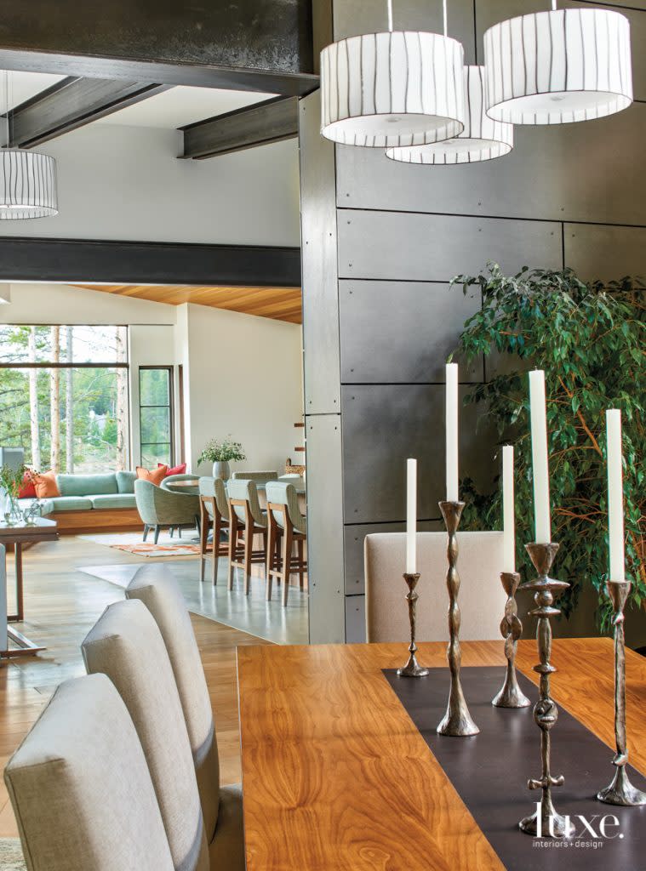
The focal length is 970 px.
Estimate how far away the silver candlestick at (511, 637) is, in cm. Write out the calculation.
Endpoints: (517, 573), (508, 709)
Real span ≈ 26.3 cm
Span in the image = √((517 - 508)² + (709 - 573)²) = 136 px
Depth = focal length × real span / span in the image = 970 × 26.3 / 136 = 187.6 cm
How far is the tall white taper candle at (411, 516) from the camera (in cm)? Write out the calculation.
Endpoints: (411, 458), (411, 574)
Real span ≈ 23.6 cm
Span in the image = 574 - 458 = 116 px
Depth = focal length × real span / span in the image = 970 × 23.6 / 116 = 197.3 cm
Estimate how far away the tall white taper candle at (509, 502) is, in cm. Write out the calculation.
Endpoints: (508, 445), (509, 573)
Real span ≈ 23.3 cm
Span in the image = √((509 - 508)² + (573 - 445)²) = 128 px
Depth = focal length × real span / span in the image = 970 × 23.3 / 128 = 176.6 cm
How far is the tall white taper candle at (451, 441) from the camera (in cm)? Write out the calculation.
Endpoints: (452, 363), (451, 502)
Real span ≈ 24.7 cm
Span in the image = √((452 - 451)² + (502 - 363)²) = 139 px
Depth = focal length × real span / span in the image = 970 × 24.7 / 139 = 172.4 cm
